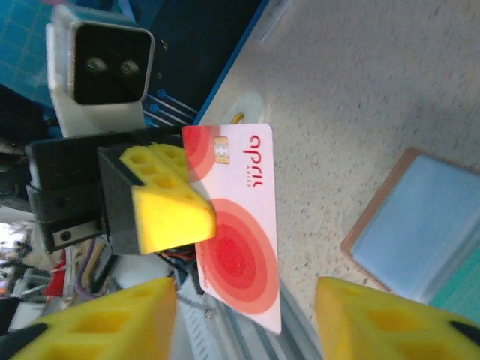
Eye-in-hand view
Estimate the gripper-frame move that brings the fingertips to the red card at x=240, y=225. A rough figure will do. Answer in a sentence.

Relative to the gripper's fingertips, the red card at x=240, y=225 is positioned 2 millimetres to the left, 2 millimetres up and 34 millimetres forward.

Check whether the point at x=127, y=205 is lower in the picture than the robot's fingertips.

No.

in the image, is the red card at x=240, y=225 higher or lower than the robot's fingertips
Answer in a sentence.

The red card at x=240, y=225 is higher in the image.

